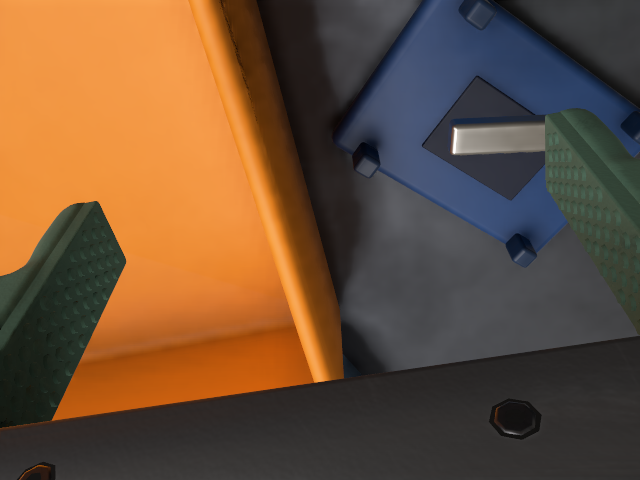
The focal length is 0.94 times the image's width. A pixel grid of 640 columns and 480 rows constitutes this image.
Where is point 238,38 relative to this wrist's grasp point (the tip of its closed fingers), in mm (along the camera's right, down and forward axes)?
(-26, -54, 43)

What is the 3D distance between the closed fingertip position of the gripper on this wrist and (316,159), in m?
0.149

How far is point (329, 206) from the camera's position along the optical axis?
12.36 inches

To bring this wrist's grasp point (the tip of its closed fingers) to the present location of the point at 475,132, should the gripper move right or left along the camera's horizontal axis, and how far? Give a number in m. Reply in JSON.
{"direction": "right", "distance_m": 0.058}

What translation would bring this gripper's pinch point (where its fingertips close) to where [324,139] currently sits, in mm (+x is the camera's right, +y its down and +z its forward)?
(2, -37, 141)

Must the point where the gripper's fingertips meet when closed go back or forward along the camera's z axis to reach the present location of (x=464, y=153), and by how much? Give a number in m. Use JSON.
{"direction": "forward", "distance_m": 0.076}

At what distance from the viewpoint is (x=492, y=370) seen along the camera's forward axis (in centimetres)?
6.3

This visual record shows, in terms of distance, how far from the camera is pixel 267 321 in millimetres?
349

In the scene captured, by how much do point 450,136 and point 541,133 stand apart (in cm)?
3.3

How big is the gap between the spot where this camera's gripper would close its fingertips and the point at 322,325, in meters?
0.121

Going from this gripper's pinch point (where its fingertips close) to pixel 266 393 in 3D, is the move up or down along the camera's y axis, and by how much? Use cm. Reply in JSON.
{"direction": "down", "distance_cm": 2.9}

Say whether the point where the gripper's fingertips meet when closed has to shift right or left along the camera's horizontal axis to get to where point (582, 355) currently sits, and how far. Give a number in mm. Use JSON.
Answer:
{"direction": "right", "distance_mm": 27}

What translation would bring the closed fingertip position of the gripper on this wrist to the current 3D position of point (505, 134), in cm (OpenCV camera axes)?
(6.9, -2.7, 7.2)

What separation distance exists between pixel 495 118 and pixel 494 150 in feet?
0.039

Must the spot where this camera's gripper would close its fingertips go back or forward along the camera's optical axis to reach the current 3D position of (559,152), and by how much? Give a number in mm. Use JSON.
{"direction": "back", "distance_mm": 21}

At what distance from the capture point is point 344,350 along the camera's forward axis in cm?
37.2

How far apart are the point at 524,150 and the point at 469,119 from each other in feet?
0.080

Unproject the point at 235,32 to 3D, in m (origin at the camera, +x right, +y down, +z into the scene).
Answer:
(-0.027, -0.066, 0.192)

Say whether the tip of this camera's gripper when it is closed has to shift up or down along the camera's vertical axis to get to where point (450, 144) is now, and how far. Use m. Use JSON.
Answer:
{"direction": "up", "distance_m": 0.024}

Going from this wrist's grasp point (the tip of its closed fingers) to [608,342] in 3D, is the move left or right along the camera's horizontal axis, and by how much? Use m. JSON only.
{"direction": "right", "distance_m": 0.031}
